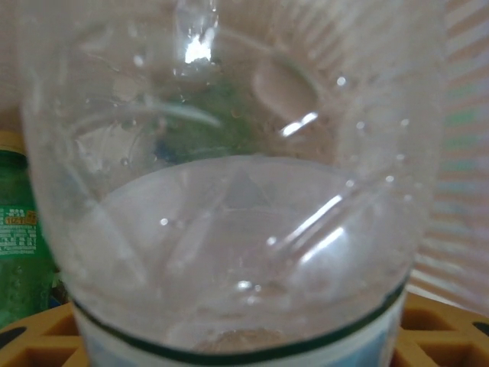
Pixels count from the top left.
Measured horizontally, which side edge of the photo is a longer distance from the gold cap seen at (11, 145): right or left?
right
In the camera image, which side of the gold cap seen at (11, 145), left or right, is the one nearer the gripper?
right
